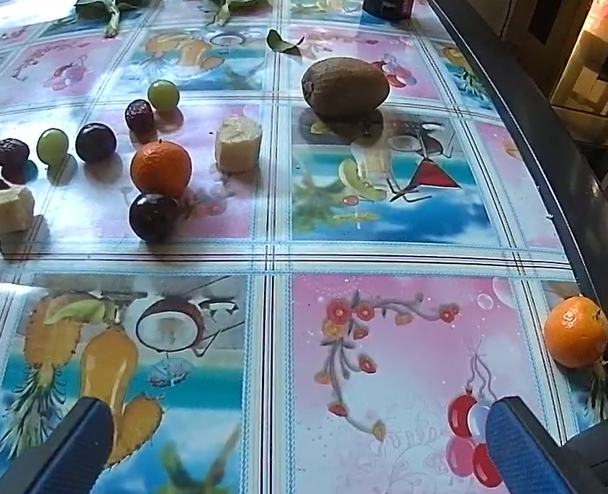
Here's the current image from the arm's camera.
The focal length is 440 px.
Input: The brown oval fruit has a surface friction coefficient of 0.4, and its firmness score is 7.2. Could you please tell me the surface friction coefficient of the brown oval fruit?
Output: It is 0.4.
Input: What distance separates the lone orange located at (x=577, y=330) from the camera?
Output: Estimated at 7.3 inches.
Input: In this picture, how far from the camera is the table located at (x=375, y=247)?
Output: The camera is 9.4 inches from the table located at (x=375, y=247).
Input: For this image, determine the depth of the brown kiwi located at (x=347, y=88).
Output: Roughly 11.3 inches.
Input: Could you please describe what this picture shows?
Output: Various small fruits, including two oranges, a brown kiwi and some grapes, are spread out on a table with a colourful fruit-patterned covering, with gripper fingers at the bottom edge.
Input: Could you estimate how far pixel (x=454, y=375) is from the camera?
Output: Approximately 7.7 inches.
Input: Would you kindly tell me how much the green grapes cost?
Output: Sorry, the photo can't tell me their price.
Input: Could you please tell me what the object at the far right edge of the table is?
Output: An orange.
